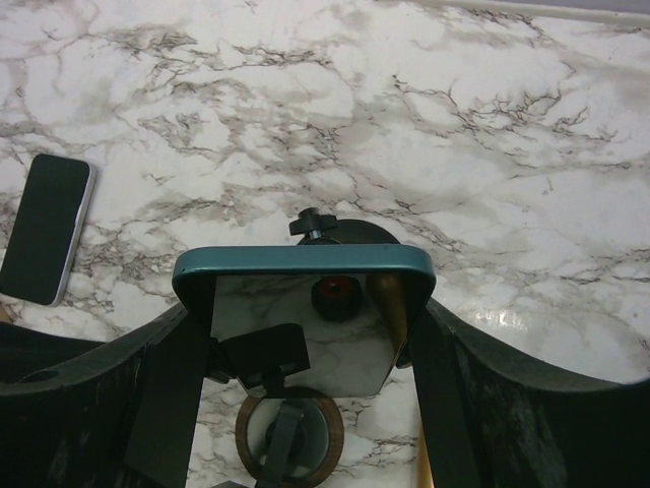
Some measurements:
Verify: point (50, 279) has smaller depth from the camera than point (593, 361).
no
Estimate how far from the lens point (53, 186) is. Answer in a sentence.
From the lens, point (53, 186) is about 15.5 inches away.
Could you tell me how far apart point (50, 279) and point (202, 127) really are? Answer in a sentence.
A straight line from point (50, 279) to point (202, 127) would be 8.2 inches long.
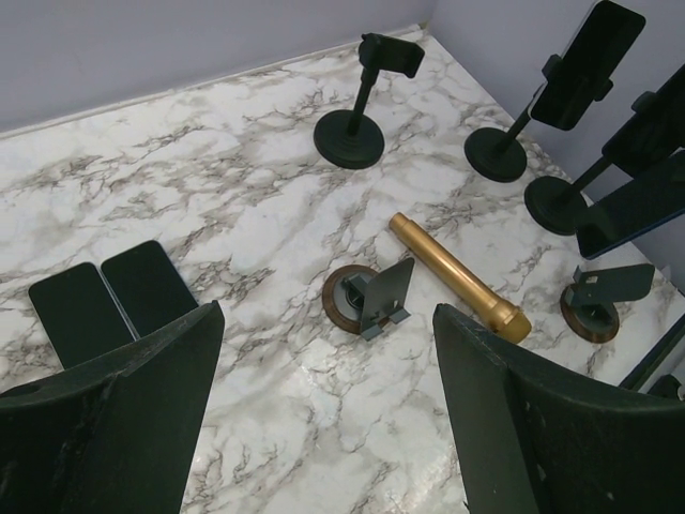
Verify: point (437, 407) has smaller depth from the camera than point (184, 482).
no
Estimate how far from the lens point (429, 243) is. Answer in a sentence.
From the lens, point (429, 243) is about 22.5 inches away.
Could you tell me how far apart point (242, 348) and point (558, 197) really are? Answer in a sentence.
A straight line from point (242, 348) to point (558, 197) would be 21.7 inches long.
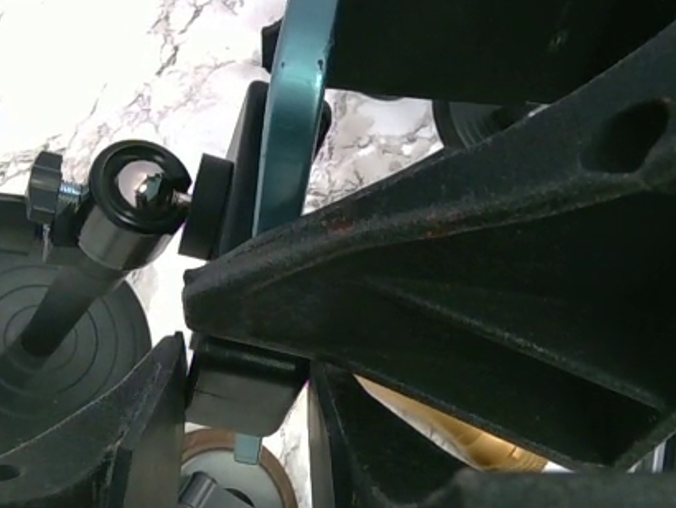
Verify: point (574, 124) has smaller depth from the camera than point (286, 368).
yes
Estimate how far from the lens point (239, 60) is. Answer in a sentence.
From the lens, point (239, 60) is about 17.3 inches away.
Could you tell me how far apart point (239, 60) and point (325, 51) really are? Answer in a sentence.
A straight line from point (239, 60) to point (325, 51) would be 14.4 inches long.
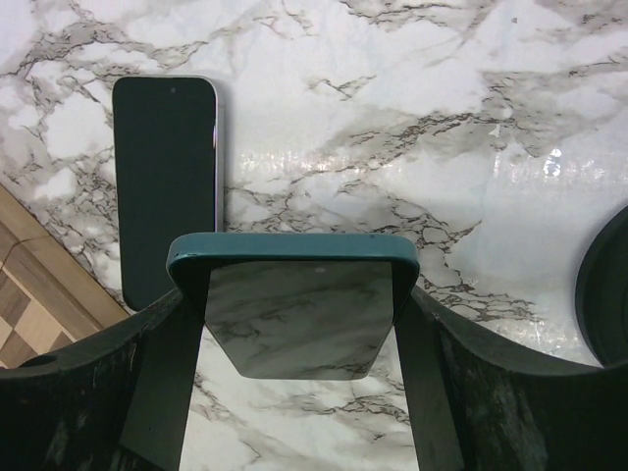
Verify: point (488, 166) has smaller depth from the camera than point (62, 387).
no
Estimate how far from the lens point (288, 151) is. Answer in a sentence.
From the lens, point (288, 151) is about 8.3 inches away.
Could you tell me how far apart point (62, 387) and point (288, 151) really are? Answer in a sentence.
A straight line from point (62, 387) to point (288, 151) would be 6.6 inches long.
